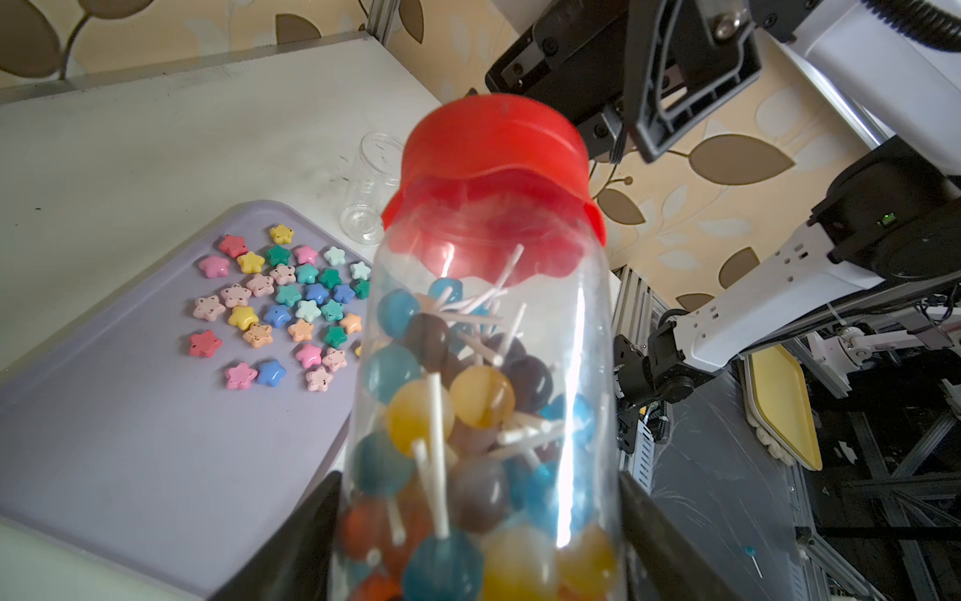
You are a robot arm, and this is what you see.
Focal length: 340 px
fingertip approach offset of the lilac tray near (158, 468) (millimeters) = 112
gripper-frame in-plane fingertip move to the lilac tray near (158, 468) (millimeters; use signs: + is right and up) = -246, -136
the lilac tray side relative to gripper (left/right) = left
